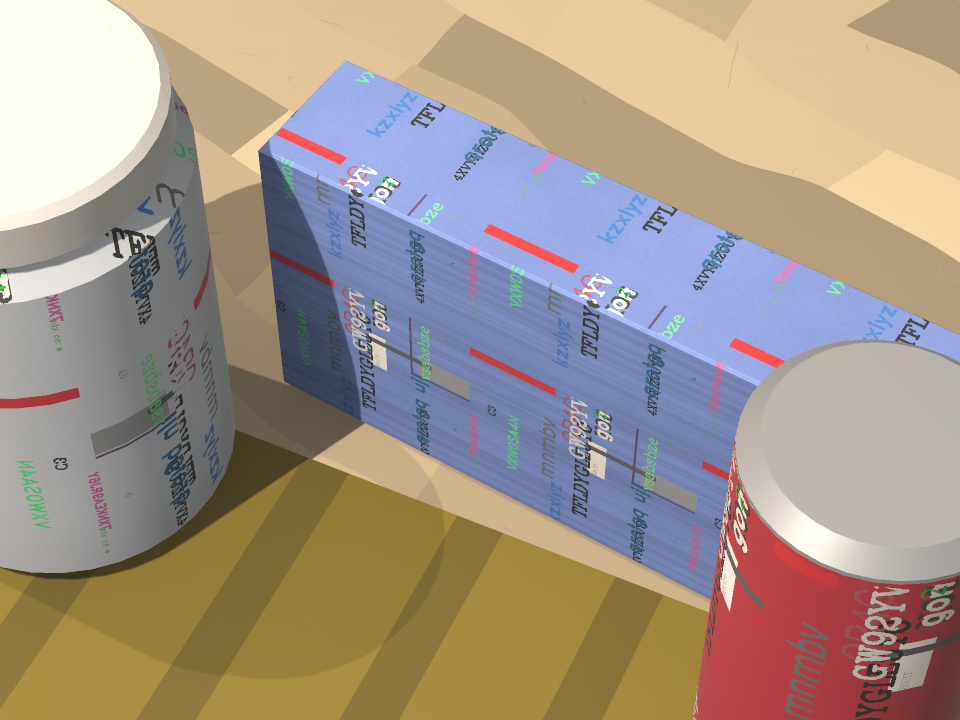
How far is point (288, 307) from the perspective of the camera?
53.7 cm

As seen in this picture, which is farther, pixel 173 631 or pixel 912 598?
pixel 173 631

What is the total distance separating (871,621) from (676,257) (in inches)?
4.68

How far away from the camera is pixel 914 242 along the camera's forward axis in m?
0.596

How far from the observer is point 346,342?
20.99 inches

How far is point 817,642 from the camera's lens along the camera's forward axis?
39.2cm

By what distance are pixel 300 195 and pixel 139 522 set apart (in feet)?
0.283

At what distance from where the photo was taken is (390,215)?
1.595 feet

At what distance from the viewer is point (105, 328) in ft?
1.512

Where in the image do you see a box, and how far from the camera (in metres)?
(535, 315), 0.482 metres

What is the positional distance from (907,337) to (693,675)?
3.93 inches

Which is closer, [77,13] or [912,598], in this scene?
[912,598]

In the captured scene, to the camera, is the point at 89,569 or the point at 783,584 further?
the point at 89,569

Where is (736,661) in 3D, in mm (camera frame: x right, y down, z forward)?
(49, 57, 417)

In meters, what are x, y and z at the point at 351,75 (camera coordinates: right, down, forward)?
(-0.030, -0.066, 0.512)

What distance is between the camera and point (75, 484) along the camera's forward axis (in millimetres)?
495

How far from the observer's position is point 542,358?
0.492 m

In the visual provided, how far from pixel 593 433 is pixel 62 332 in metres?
0.123
